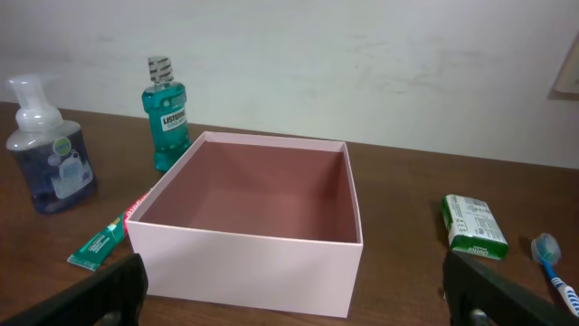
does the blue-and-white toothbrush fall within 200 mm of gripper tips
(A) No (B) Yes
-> A
